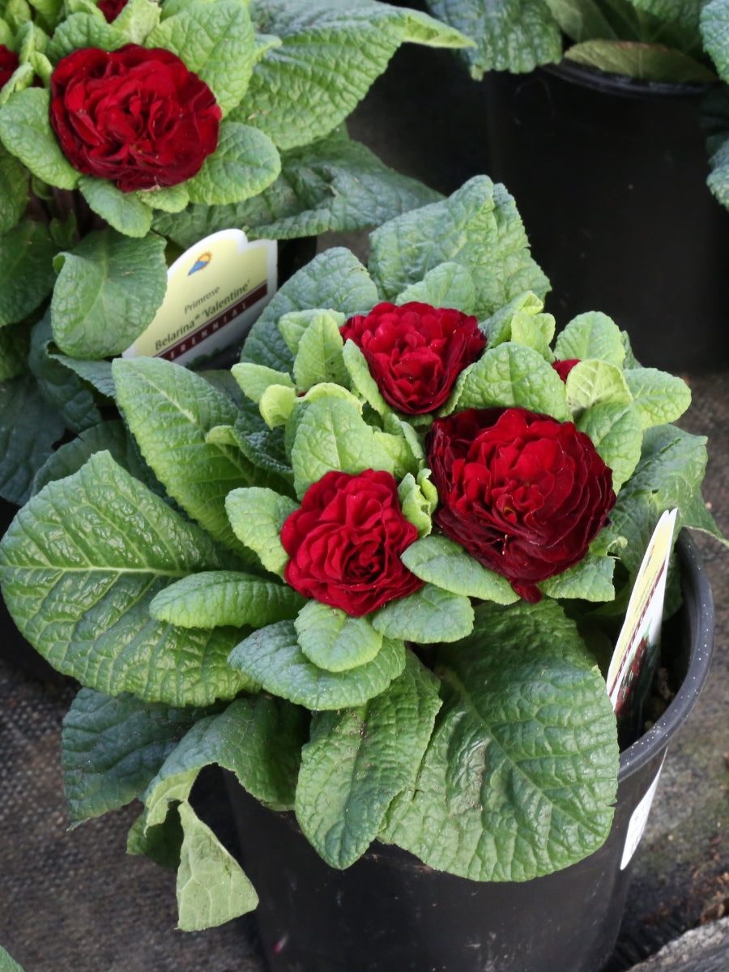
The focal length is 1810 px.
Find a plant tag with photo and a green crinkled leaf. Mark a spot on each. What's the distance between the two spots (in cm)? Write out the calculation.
Plant tag with photo: at (641, 630), depth: about 52.2 cm
Green crinkled leaf: at (513, 752), depth: about 49.5 cm
Gap in the image plane: about 5.0 cm
Depth gap = 52.2 - 49.5 = 2.7 cm
Distance = sqrt(gap in the image plane^2 + depth gap^2) = sqrt(5.0^2 + 2.7^2) = 5.7 cm
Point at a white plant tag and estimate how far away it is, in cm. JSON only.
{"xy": [210, 297], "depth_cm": 64.1}
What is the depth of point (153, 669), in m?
0.51
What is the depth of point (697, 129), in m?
0.75
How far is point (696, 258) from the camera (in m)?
0.80
